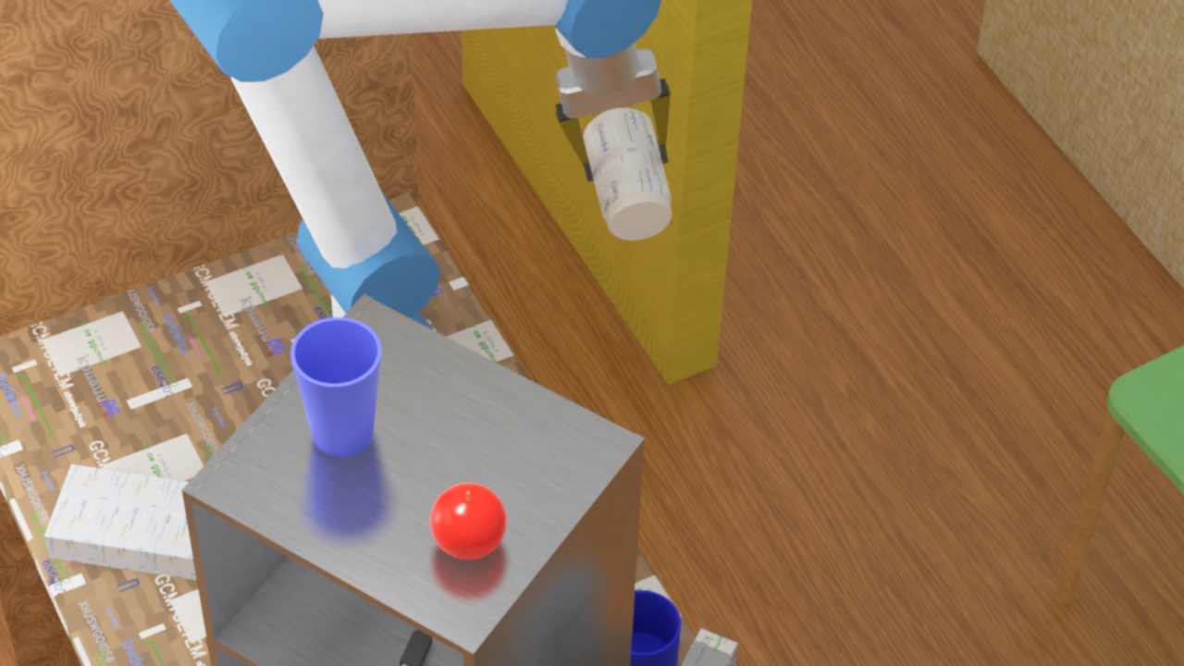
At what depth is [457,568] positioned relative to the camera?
2.05 meters

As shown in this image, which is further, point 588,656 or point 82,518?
point 82,518

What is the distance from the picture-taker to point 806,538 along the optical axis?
3.68 meters

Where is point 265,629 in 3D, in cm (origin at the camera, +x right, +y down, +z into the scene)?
(-29.2, 26.5, 226.3)

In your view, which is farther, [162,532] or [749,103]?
[749,103]

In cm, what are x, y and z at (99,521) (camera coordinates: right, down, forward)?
(-49.8, 19.0, 256.4)

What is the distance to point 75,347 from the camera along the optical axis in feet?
9.05

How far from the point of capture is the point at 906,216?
409.7cm

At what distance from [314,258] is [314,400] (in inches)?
22.25

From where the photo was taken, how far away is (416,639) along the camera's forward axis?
2.25 meters

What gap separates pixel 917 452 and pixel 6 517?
55.96 inches

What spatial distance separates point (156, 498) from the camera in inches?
101.73

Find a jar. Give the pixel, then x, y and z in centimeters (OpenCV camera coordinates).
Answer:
[628,174], at (3.9, -17.0, 271.3)

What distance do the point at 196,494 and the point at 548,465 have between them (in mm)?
292

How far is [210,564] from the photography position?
217.9cm

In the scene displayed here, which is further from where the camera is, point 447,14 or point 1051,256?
point 1051,256

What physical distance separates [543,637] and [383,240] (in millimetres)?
567

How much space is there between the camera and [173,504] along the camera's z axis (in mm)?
2579

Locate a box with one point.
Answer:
(121, 523)
